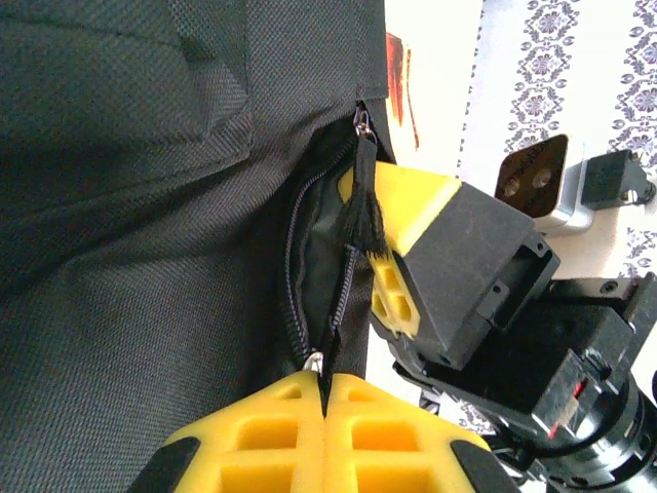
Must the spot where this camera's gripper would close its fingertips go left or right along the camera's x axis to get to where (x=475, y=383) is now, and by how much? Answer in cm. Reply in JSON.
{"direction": "right", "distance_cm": 5.1}

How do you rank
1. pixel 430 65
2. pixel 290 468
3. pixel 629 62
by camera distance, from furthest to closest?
1. pixel 629 62
2. pixel 430 65
3. pixel 290 468

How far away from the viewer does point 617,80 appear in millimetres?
536

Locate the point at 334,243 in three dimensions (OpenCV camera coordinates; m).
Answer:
(0.004, -0.002, 0.134)

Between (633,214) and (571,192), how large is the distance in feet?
0.084

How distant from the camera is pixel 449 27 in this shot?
18.89 inches

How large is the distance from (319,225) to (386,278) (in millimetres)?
31

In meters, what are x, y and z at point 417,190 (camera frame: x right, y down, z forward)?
(0.033, -0.020, 0.138)

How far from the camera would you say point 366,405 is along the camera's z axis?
75 millimetres

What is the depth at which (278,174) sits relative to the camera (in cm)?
13.1

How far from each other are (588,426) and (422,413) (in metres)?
0.113

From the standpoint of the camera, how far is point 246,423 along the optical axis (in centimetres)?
7.1

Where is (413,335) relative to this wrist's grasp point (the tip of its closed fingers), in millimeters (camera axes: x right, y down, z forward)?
(32, -3, 53)

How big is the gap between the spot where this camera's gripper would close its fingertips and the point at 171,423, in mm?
52

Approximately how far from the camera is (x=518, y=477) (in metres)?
0.167

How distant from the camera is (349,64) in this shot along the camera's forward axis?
137 millimetres

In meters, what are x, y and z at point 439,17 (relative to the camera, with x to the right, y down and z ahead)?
(0.135, -0.264, 0.456)

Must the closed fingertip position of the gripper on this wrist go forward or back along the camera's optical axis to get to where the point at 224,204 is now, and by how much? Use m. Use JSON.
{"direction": "forward", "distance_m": 0.025}

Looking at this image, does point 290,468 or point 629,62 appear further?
point 629,62

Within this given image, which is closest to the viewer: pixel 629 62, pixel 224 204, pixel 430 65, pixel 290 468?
pixel 290 468

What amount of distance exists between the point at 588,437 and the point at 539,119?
1.843 ft

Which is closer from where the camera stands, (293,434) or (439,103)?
(293,434)

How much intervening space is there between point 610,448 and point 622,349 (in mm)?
52

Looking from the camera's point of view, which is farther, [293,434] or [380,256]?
[380,256]

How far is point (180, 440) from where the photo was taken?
0.208 feet

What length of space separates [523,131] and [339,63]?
57.0 cm

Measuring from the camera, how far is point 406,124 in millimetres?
403
